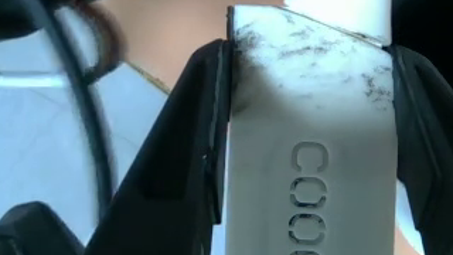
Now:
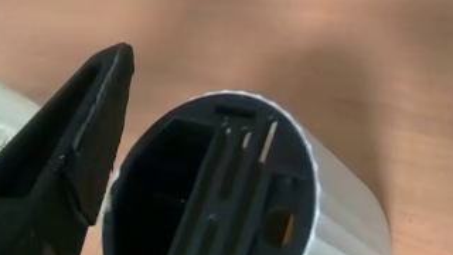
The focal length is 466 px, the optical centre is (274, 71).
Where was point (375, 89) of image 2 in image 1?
out of view
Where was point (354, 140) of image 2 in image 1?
out of view
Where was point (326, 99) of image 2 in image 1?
out of view
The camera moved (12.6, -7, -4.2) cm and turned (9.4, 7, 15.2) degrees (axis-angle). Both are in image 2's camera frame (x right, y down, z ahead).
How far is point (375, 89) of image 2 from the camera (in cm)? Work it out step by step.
Same point in image 1: out of view, so can't triangulate
Depth by eye ≈ 49.7 cm
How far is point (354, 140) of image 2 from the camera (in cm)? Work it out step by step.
Same point in image 1: out of view, so can't triangulate
Depth by eye ≈ 47.9 cm
